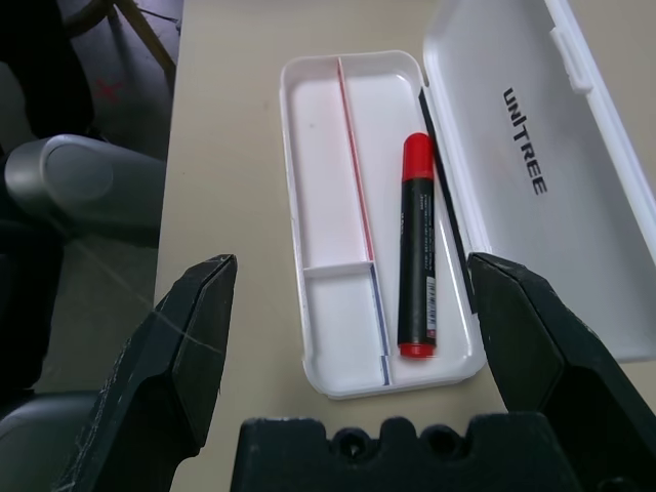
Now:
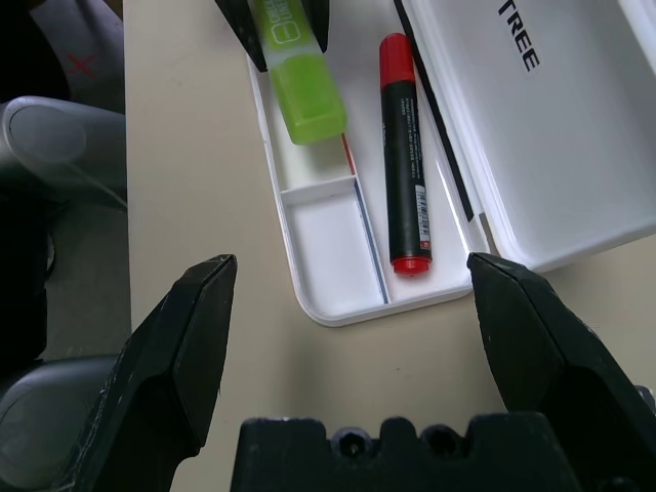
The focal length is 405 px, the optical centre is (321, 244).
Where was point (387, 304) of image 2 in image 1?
[388, 386]
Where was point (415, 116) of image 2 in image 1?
[432, 212]
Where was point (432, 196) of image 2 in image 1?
[441, 290]
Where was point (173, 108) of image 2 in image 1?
[211, 175]
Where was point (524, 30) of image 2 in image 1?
[535, 159]
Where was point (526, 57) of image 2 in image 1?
[535, 183]
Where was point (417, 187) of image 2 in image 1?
[428, 278]
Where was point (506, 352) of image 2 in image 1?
on the gripper
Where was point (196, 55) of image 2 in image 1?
[237, 129]
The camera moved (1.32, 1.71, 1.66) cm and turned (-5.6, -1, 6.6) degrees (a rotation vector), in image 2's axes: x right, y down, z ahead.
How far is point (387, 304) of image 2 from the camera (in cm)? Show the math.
Same point in image 1: (388, 386)
Lens distortion: small
Without the rotation = (388, 386) rotated by (5.6, 1, -6.6) degrees = (407, 335)
Shift in y = 335 - 304 = 31 px
Pixels from centre = 335 - 244 = 91 px
Depth = (focal length * move down - pixels from centre * move ahead) / shift = (405 * 1.71 - 91 * 1.66) / 31 = (692.55 - 151.06) / 31 = 541.49 / 31 = 17.5 cm
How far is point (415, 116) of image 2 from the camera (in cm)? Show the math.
Same point in image 1: (432, 212)
Lens distortion: small
Without the rotation = (432, 212) rotated by (5.6, 1, -6.6) degrees = (434, 158)
Shift in y = 158 - 116 = 42 px
Pixels from centre = 158 - 244 = -86 px
Depth = (focal length * move down - pixels from centre * move ahead) / shift = (405 * 1.71 - (-86) * 1.66) / 42 = (692.55 - (-142.76)) / 42 = 835.31 / 42 = 19.9 cm
